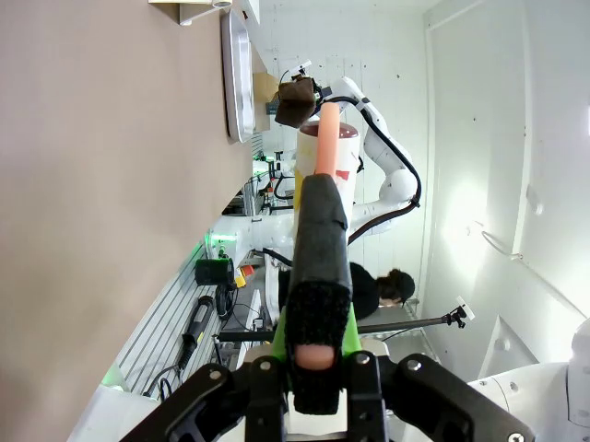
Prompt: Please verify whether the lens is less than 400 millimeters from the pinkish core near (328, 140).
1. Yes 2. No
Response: 1.

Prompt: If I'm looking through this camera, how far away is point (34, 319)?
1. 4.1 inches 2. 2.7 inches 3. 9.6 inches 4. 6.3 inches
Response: 4.

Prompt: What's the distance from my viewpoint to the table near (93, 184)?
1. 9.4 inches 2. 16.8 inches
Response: 1.

